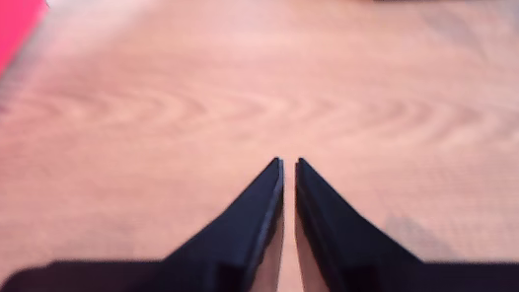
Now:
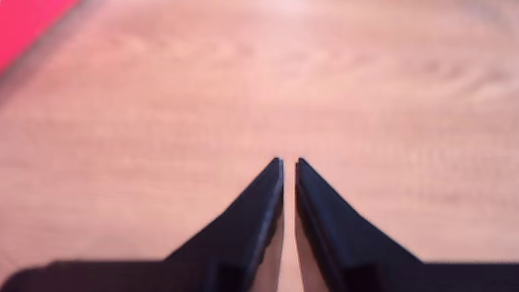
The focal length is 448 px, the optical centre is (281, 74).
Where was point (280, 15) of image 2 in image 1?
[233, 54]
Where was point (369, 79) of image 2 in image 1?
[331, 132]
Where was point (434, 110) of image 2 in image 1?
[401, 168]
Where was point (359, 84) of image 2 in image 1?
[321, 140]
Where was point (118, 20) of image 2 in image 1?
[55, 79]
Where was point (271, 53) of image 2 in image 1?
[225, 108]
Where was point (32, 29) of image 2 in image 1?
out of view
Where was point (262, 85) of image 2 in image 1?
[216, 152]
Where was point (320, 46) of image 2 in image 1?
[277, 93]
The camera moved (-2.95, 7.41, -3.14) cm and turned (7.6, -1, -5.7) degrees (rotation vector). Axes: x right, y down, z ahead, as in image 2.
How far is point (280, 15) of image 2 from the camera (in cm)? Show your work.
Match in image 1: (233, 54)
Lens distortion: small
Corrected for the turn = (233, 54) rotated by (-7.6, 1, 5.7) degrees = (240, 109)
Shift in y = 109 − 15 = 94 px
Pixels from centre = 109 − 74 = 35 px
Depth = (focal length × move down − pixels from centre × move ahead) / shift = (448 × 7.41 − 35 × (-3.14)) / 94 = (3319.68 − (-109.9)) / 94 = 3429.58 / 94 = 36.5 cm
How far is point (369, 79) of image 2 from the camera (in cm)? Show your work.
Match in image 1: (331, 132)
Lens distortion: small
Corrected for the turn = (331, 132) rotated by (-7.6, 1, 5.7) degrees = (331, 199)
Shift in y = 199 − 79 = 120 px
Pixels from centre = 199 − 74 = 125 px
Depth = (focal length × move down − pixels from centre × move ahead) / shift = (448 × 7.41 − 125 × (-3.14)) / 120 = (3319.68 − (-392.5)) / 120 = 3712.18 / 120 = 30.9 cm
